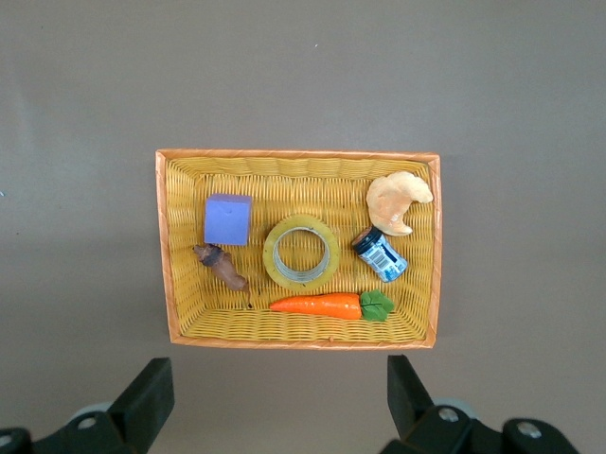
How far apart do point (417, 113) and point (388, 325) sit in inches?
12.89

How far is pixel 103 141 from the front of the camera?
1.831ft

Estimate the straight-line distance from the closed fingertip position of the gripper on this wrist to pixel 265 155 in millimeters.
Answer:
369

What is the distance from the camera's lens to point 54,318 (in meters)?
0.592

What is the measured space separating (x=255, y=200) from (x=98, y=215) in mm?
250

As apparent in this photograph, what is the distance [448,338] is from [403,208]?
239 mm

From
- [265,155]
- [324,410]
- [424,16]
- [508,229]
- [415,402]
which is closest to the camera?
[415,402]

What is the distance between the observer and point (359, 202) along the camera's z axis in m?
0.567

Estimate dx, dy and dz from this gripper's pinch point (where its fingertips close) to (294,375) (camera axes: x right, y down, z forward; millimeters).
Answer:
(-6, 182, 438)

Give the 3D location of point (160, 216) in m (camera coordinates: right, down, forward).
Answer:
(-0.198, -0.017, 0.500)

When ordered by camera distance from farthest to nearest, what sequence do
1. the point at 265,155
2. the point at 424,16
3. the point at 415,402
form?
the point at 424,16 > the point at 265,155 > the point at 415,402

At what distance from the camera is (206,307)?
0.584 metres

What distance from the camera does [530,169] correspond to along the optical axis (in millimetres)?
560

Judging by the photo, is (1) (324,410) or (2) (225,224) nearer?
(2) (225,224)

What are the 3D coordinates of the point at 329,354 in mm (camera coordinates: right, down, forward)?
(40, 206, 598)

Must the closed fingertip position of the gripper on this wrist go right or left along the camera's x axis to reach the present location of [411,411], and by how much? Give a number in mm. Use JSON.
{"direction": "right", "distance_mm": 44}

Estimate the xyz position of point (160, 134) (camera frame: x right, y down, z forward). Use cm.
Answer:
(-22.1, -14.3, 55.6)

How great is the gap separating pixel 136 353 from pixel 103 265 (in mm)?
154

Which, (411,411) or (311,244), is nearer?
(411,411)

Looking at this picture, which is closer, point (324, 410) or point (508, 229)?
point (508, 229)

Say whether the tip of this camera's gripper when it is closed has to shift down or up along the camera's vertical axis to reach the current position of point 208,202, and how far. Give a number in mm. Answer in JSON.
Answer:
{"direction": "up", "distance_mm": 95}

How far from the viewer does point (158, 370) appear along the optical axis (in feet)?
0.448

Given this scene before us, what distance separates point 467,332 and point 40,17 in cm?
81.4

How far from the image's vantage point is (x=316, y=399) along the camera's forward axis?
60.6cm

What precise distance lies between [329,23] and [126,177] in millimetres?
386

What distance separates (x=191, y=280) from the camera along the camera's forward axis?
0.555 m

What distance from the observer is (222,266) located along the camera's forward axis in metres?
0.529
